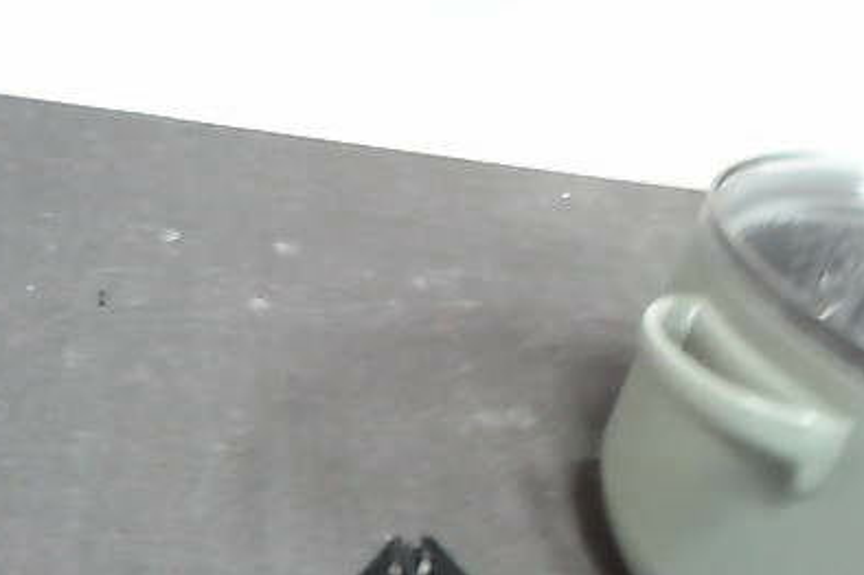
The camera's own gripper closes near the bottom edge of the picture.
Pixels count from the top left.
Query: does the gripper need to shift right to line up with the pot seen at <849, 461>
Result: Yes
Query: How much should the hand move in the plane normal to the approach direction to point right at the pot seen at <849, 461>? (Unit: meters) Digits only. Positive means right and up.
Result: (0.121, -0.048)
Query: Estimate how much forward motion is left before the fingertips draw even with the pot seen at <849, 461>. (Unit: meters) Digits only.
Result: 0.134
